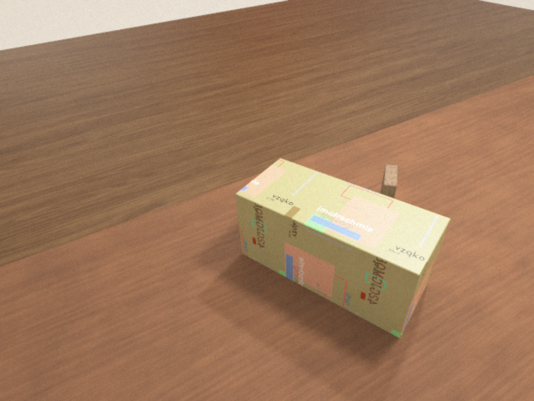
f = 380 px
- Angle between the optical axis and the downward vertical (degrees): 51
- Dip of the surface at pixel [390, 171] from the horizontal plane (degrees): 0
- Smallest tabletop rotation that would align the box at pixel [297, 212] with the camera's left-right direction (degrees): 36
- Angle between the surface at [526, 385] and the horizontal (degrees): 0
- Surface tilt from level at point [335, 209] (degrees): 0
